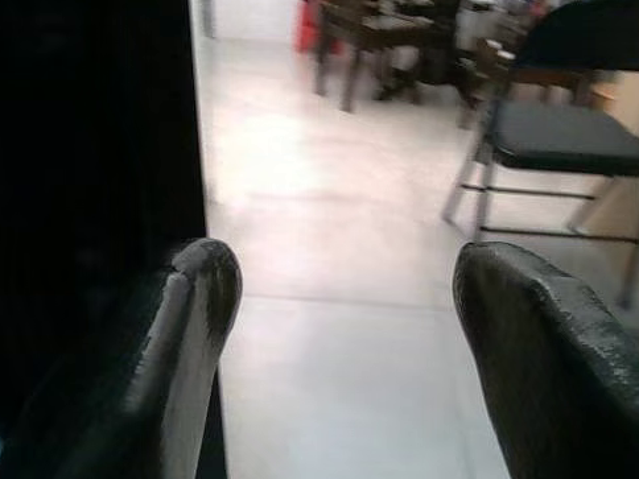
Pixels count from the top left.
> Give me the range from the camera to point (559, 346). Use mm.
Looks like 64 mm.
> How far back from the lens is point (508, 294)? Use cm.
I'd estimate 7.5 cm.
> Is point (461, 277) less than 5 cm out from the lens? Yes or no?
No
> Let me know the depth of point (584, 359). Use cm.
About 6.0 cm from the camera.
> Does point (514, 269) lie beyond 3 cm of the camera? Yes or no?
Yes
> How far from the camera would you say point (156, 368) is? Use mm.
Somewhere near 62 mm.
